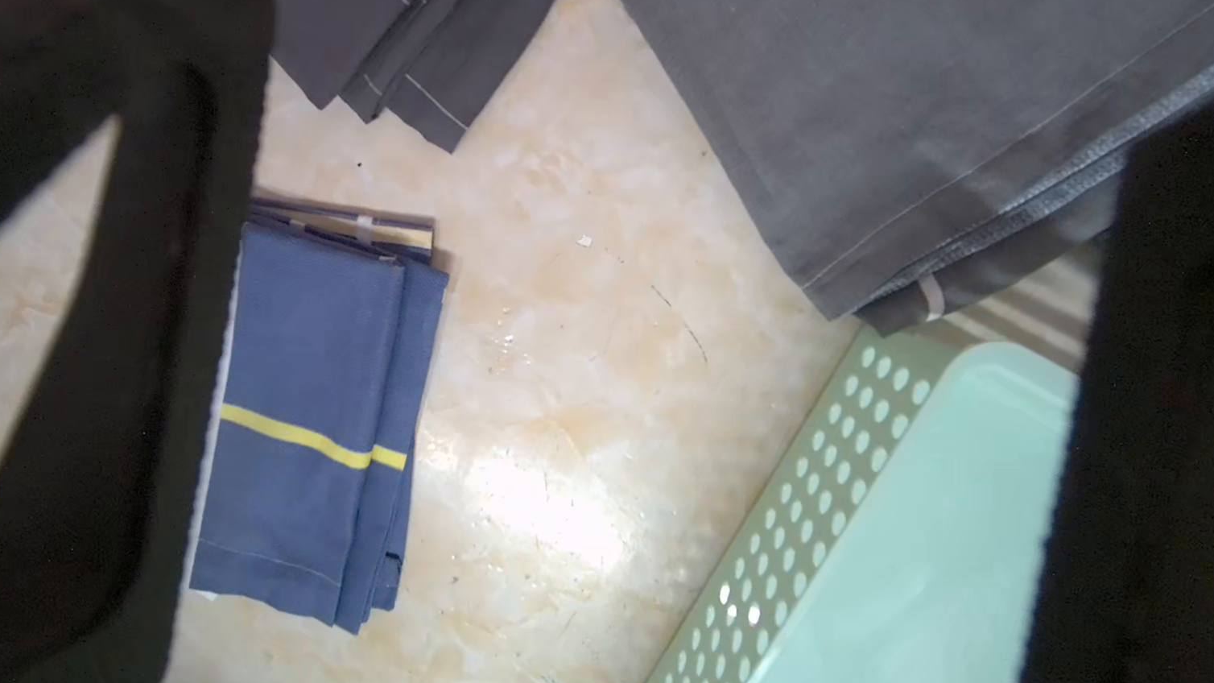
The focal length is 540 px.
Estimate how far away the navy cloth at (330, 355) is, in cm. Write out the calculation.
True size ~ 21.5 cm
Edges: (289, 613), (354, 209)
Apparent size = sqrt((354 - 289)**2 + (613 - 209)**2) = 409 px
Distance from the camera = focal length * true size / apparent size = 540 * 21.5 / 409 = 28.4 cm
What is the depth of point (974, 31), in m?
0.198
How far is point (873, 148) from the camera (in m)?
0.216
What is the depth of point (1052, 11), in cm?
19.0
